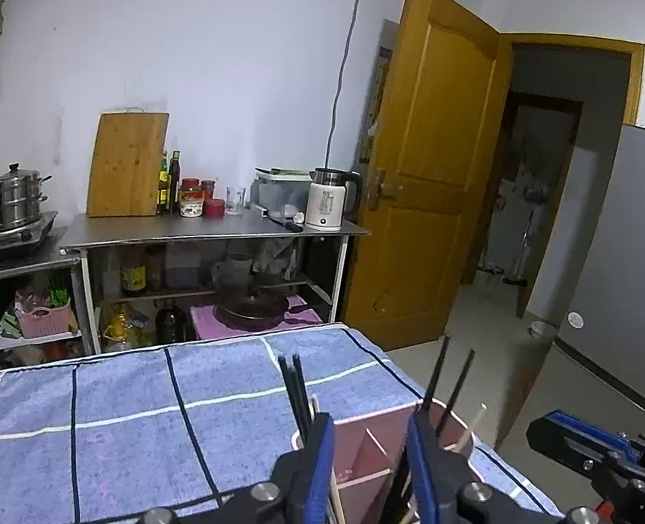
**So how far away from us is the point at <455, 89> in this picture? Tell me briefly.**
Roughly 155.1 centimetres.

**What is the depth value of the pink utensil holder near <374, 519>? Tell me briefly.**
Around 25.1 centimetres.

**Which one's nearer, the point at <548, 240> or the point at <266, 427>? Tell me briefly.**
Should be the point at <266, 427>.

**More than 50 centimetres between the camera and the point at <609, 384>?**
yes

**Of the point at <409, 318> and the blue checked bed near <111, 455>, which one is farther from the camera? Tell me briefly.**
The point at <409, 318> is the farther one.

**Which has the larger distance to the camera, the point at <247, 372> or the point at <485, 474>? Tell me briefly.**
That's the point at <247, 372>.

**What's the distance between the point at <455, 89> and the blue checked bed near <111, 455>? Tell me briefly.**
About 185.9 centimetres apart.

